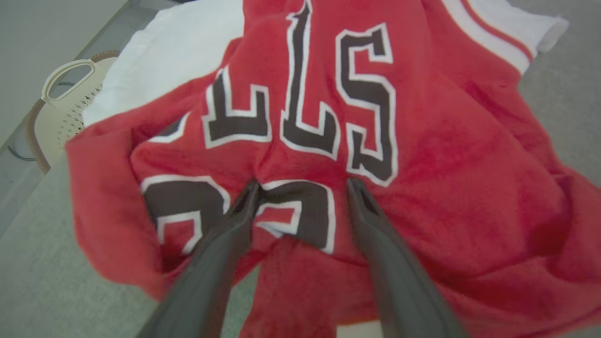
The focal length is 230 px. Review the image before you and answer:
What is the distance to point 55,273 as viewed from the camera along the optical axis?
0.104 metres

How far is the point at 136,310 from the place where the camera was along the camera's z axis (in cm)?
9.5

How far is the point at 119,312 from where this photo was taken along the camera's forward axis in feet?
0.313

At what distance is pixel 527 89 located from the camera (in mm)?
107

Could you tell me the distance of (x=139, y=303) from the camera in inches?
3.75

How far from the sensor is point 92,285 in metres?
0.100

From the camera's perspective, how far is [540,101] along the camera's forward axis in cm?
10.5

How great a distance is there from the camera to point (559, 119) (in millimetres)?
102

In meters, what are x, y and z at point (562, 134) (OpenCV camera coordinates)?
(0.119, -0.021, 0.100)

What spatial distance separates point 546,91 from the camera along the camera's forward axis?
0.107 m
